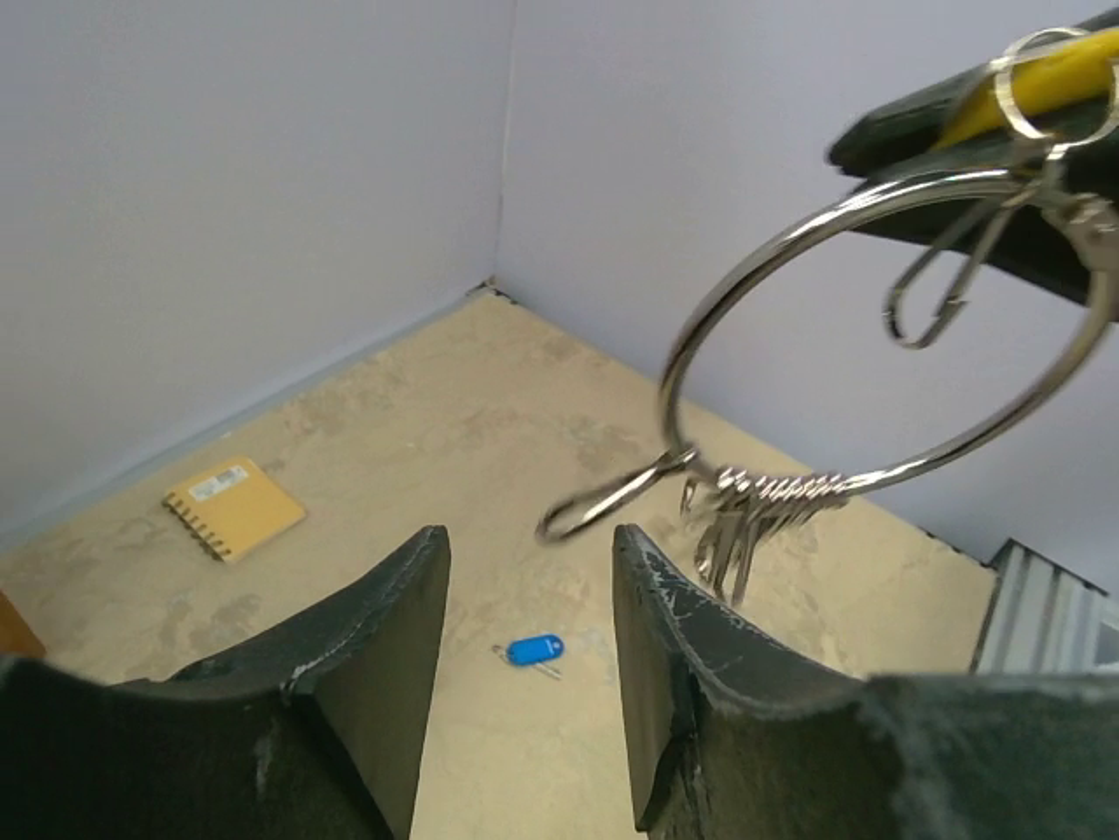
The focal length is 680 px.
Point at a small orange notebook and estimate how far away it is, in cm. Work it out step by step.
Pixel: (231, 506)
Edges: (199, 540), (264, 475)
Size in pixels = √((264 − 199)² + (540 − 475)²) = 92 px
Real size ≈ 8.4 cm
Depth = focal length × real size ÷ size in pixels = 680 × 8.4 ÷ 92 = 62.1 cm
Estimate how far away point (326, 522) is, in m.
0.63
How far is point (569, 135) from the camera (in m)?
0.82
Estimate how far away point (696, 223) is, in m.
0.77
